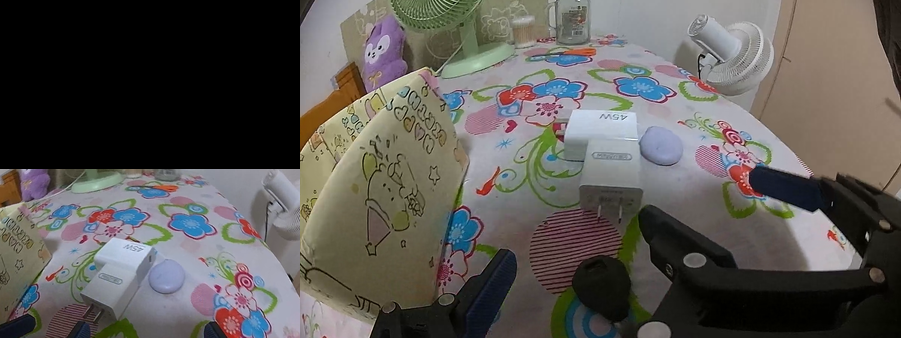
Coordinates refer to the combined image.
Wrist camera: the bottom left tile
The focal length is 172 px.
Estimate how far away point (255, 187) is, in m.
0.556
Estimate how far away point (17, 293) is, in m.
0.171
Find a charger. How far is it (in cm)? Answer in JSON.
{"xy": [111, 293], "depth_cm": 15.1}
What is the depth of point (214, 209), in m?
0.309
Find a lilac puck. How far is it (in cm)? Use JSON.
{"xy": [167, 276], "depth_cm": 18.2}
